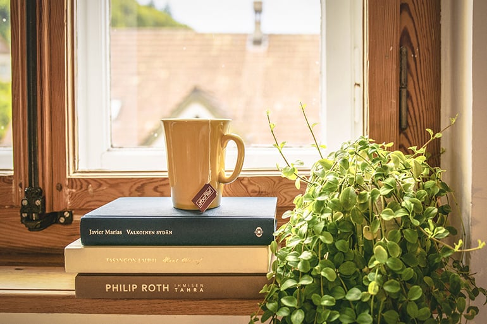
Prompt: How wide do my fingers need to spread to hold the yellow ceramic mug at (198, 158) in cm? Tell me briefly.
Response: 10.1 cm wide.

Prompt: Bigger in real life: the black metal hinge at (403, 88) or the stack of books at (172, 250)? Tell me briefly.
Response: The stack of books comes out bigger.

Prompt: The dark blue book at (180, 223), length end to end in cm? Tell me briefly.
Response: around 20.9 cm

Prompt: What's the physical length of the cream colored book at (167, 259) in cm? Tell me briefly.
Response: It measures roughly 21.8 cm.

